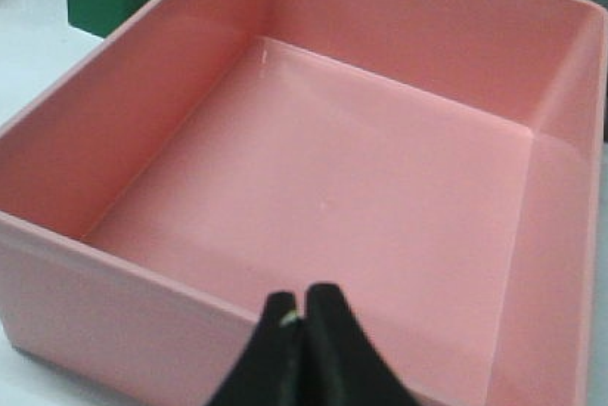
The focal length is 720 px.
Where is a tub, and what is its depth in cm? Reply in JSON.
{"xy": [276, 177], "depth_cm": 43.4}
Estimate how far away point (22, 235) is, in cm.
25.9
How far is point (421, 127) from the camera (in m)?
0.50
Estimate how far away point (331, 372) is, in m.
0.09
